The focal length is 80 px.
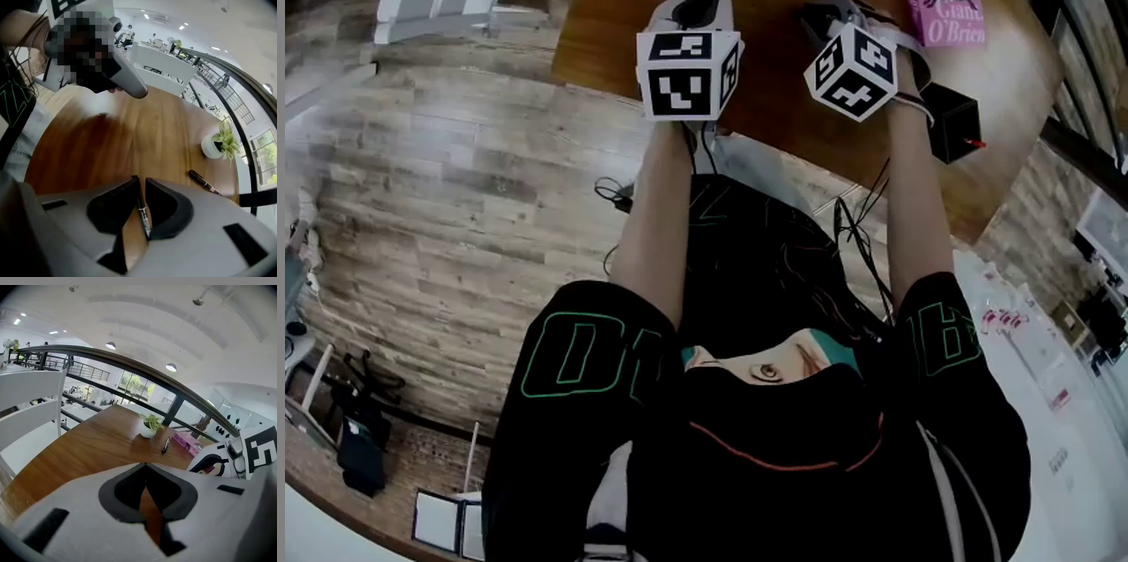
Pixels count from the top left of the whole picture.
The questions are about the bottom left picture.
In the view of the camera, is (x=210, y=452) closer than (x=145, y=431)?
Yes

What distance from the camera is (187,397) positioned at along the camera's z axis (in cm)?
48.4

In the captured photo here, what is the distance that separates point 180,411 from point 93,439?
2234mm

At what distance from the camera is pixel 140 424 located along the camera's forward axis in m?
0.368

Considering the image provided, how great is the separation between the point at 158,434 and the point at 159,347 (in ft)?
16.510

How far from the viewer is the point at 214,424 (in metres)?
2.925

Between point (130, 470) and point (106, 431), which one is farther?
point (106, 431)

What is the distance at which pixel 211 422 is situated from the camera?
3.060 metres

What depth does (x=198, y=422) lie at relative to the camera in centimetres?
211.7

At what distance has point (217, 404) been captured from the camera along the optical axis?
8.802 ft

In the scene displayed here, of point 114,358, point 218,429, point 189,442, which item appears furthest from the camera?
point 218,429

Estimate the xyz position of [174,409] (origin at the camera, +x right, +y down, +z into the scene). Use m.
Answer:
(0.254, -0.098, 0.538)

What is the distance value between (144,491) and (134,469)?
0.083m

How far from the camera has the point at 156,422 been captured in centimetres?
27.2

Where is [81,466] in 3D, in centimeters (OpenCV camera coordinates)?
(-10.2, 7.6, 12.0)

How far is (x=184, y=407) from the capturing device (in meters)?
1.978

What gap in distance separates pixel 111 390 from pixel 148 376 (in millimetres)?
264
